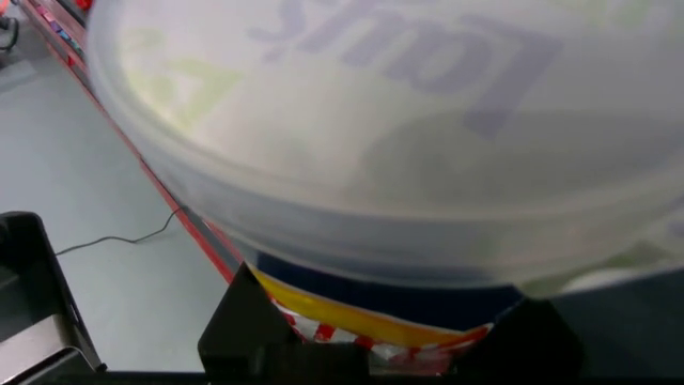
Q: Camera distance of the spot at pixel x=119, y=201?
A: about 57.7 inches
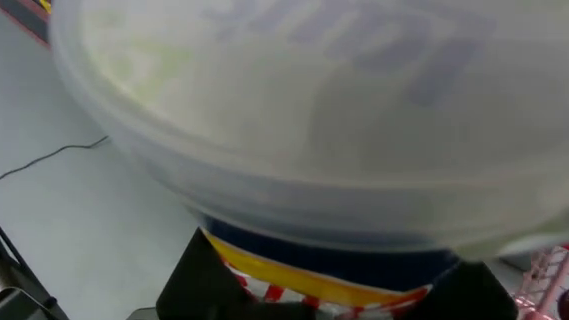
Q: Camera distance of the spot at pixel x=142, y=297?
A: about 43.4 inches
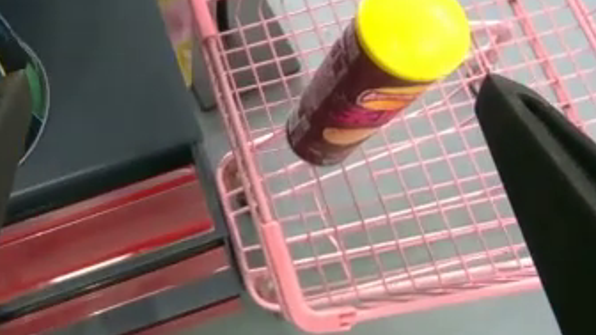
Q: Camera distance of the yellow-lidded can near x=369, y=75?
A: about 14.0 inches
